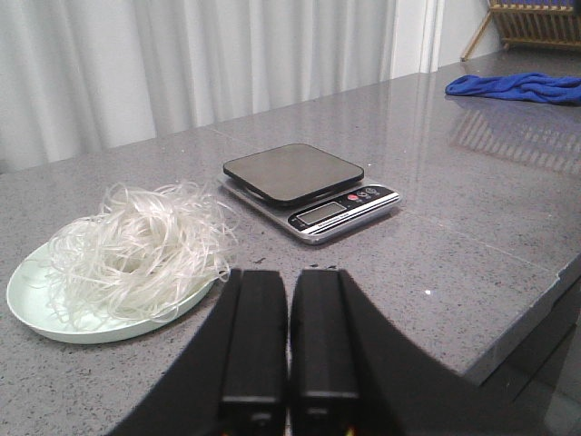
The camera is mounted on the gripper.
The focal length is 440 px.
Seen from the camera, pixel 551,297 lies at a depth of 15.7 inches.
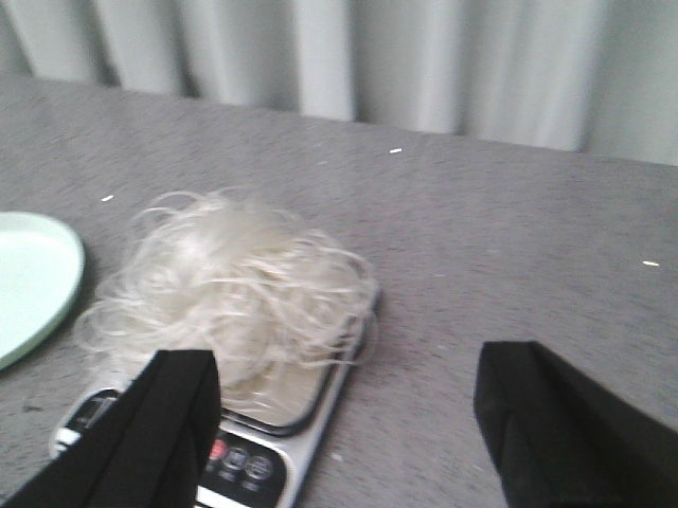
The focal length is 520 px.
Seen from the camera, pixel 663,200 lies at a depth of 20.3 inches.
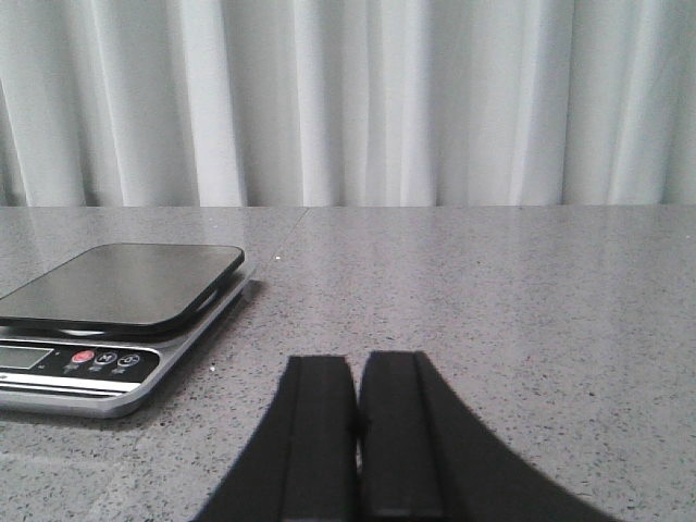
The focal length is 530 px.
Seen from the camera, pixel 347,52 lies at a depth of 27.7 inches.
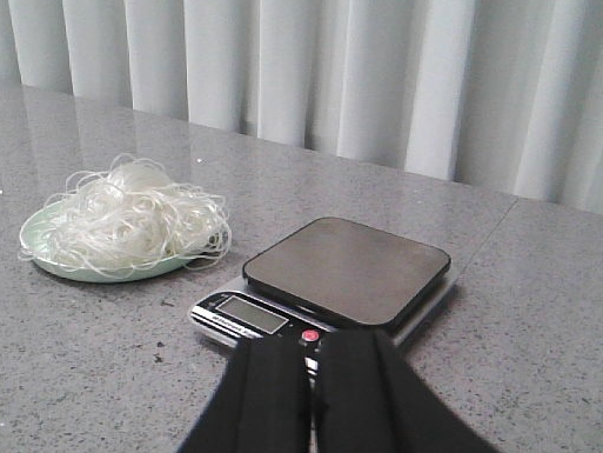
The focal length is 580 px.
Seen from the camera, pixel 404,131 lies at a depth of 33.4 inches.
